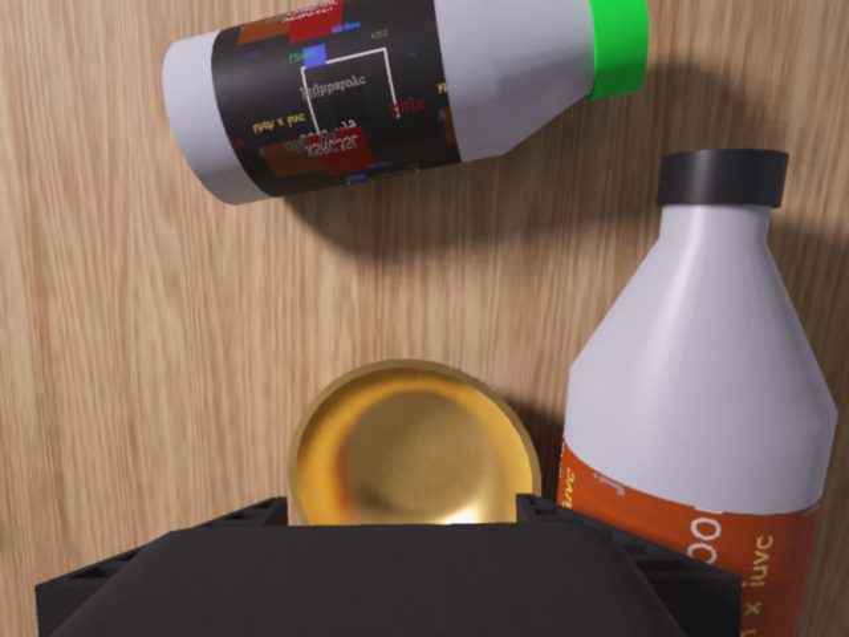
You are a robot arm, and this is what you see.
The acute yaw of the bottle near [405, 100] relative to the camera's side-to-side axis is 9°.
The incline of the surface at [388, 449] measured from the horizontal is 0°.
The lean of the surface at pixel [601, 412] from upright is 34°.
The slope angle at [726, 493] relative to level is 2°.
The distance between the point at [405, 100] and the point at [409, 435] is 5in.
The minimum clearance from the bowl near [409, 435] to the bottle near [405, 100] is 2in.
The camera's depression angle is 77°.
